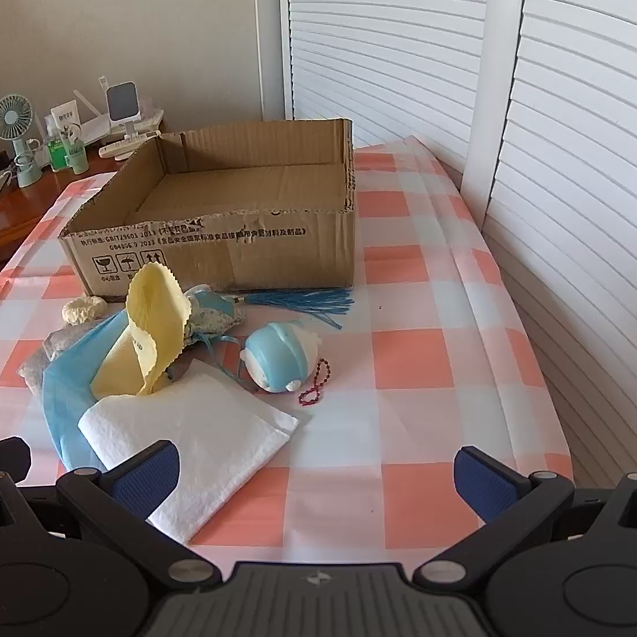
If one person said the blue tassel is left of the blue face mask and another said the blue face mask is left of the blue tassel, which claim would be right, the second claim or the first claim?
[A] the first claim
[B] the second claim
Answer: B
From which side should air be blown at the blue face mask to move it toward the photo's middle, left or right?
[A] left
[B] right
Answer: A
With pixel columns counted from the left edge, is the centre column minus the yellow cloth at (149, 327)'s column negative or positive?
[A] positive
[B] negative
Answer: A
